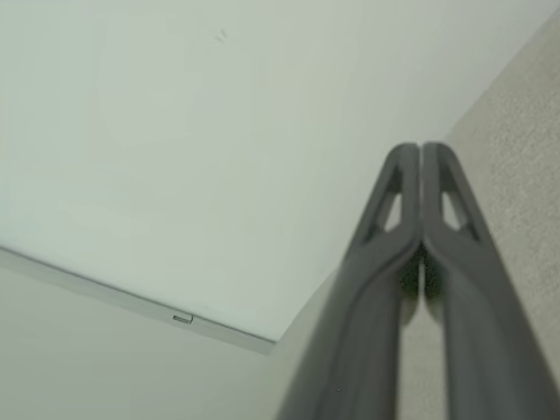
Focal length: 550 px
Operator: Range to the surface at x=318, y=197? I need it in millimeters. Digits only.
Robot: 864
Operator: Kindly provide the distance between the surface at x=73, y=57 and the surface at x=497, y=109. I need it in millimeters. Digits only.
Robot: 600
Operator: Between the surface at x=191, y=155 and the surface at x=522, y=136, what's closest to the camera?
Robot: surface at x=522, y=136
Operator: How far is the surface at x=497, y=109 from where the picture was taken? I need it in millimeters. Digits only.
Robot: 395
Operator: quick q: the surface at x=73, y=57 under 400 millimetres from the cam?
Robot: No
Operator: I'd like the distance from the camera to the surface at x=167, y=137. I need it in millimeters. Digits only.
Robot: 849
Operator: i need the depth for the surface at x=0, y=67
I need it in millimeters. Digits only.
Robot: 831
